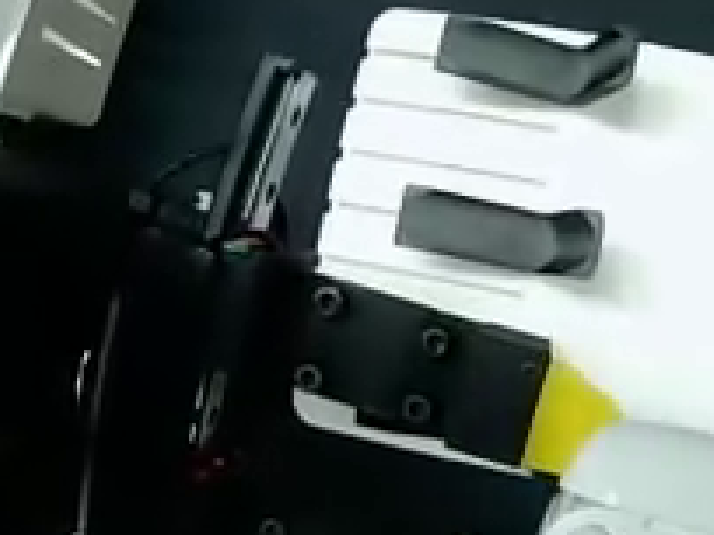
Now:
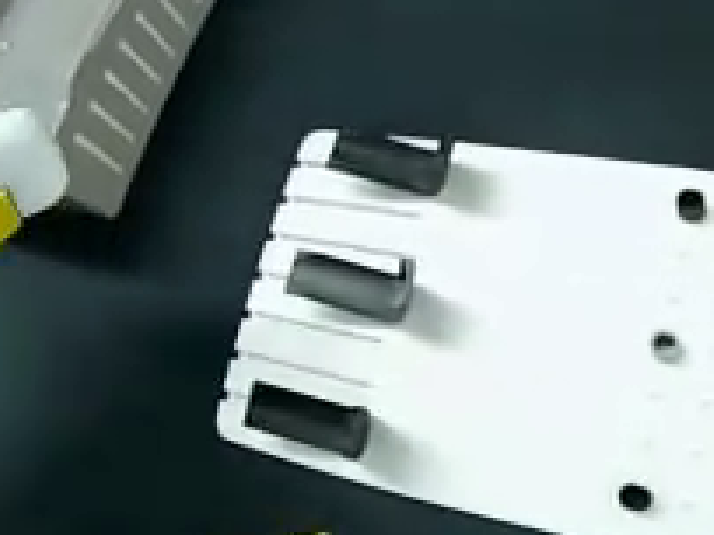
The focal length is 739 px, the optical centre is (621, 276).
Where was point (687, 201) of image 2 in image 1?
out of view
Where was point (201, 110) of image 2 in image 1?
out of view
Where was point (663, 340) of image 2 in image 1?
out of view
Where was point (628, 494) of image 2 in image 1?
out of view
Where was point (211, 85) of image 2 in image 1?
out of view
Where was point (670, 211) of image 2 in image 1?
out of view
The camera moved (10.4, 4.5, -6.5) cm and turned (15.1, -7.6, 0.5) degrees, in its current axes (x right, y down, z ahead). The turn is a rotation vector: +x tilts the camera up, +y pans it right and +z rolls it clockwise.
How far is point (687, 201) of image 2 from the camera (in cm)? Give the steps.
In image 1: out of view, so can't triangulate
Depth ≈ 30.1 cm
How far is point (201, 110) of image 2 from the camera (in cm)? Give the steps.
In image 1: out of view, so can't triangulate
Depth ≈ 38.1 cm
